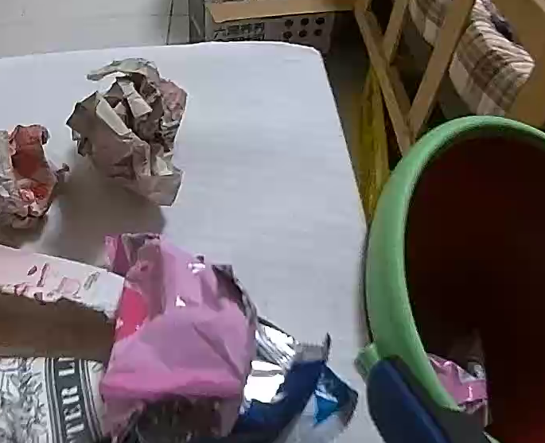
**Question:** Estimate the camera's range to pixel (23,257). (in mm) Just the number.
**Answer:** 215

**Question:** Does the gap between the lens and pixel (105,252) exceed 200 mm? Reply YES or NO.
**Answer:** YES.

**Question:** Tell me the distance from the camera to pixel (28,160). (in mm) Just the number.
**Answer:** 247

**Question:** Is pixel (439,316) or is pixel (24,269) the farther one from the camera?
**Answer:** pixel (439,316)

**Question:** Which is further off, pixel (360,246) or pixel (542,4)?
**Answer:** pixel (542,4)

**Question:** need distance pixel (542,4) to pixel (24,269)
(in mm) Just the number.
**Answer:** 445

